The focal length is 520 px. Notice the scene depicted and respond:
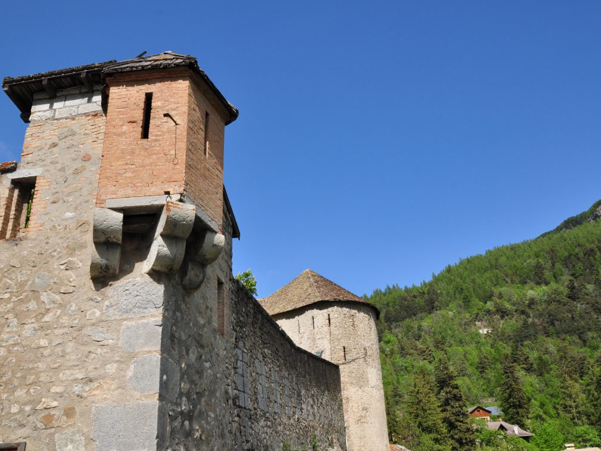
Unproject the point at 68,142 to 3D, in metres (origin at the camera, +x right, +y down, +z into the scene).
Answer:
(-3.34, -1.19, 7.59)

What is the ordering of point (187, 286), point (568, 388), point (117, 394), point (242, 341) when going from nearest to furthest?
point (117, 394) → point (187, 286) → point (242, 341) → point (568, 388)

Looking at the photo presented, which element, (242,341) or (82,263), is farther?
(242,341)

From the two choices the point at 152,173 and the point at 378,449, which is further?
the point at 378,449

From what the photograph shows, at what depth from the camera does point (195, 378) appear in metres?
7.08

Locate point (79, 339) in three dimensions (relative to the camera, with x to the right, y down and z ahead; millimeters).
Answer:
(-2666, 1374, 6358)

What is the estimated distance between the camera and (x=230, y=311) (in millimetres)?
10271

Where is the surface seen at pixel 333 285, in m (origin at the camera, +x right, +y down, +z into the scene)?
(1.90, 3.43, 29.57)

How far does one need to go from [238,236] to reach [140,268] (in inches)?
182

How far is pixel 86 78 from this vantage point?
7.78 metres

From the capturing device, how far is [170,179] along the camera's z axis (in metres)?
6.79

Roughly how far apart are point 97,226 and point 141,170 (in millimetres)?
920

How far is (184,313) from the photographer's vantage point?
23.4 ft

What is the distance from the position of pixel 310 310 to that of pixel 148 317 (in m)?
22.0

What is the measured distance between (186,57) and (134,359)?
4.24 m

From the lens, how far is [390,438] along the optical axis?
43.3 metres

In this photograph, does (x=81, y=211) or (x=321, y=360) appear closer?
(x=81, y=211)

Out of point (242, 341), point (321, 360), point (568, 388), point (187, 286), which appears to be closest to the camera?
point (187, 286)

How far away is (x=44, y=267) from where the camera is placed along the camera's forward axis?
680 cm

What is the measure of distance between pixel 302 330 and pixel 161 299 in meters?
22.2

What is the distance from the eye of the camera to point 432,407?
144ft

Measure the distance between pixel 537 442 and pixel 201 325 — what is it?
202ft

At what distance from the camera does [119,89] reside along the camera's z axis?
740 centimetres
